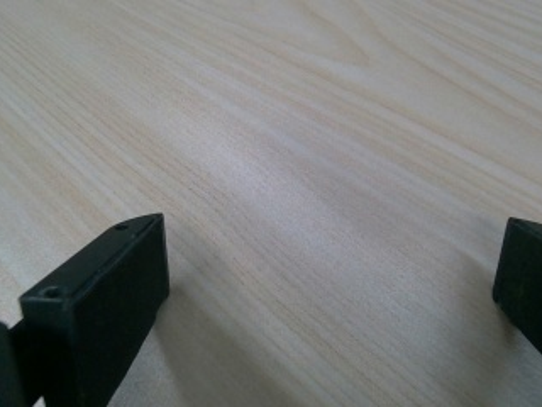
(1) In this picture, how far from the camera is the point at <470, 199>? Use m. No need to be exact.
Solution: About 0.11 meters.
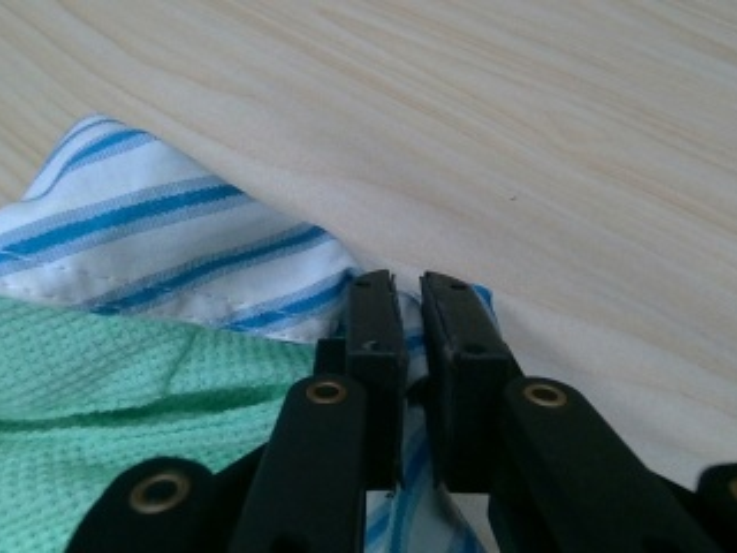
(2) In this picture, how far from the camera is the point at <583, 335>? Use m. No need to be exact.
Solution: About 0.13 meters.
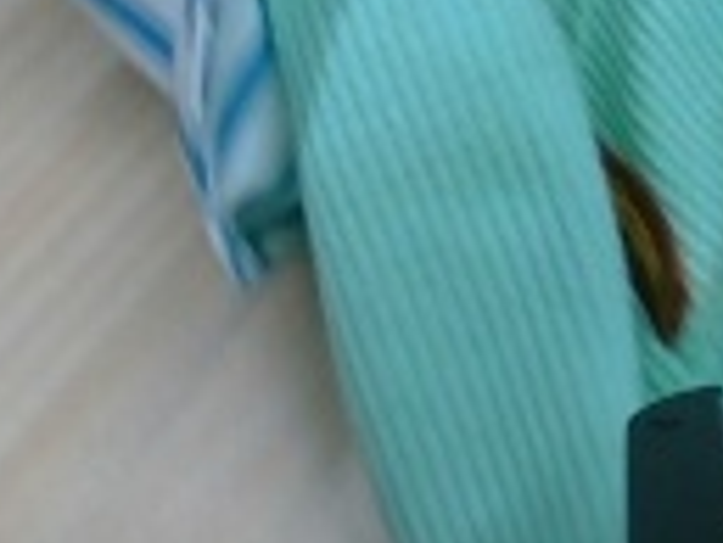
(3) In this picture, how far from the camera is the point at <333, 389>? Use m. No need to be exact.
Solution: About 0.18 meters.
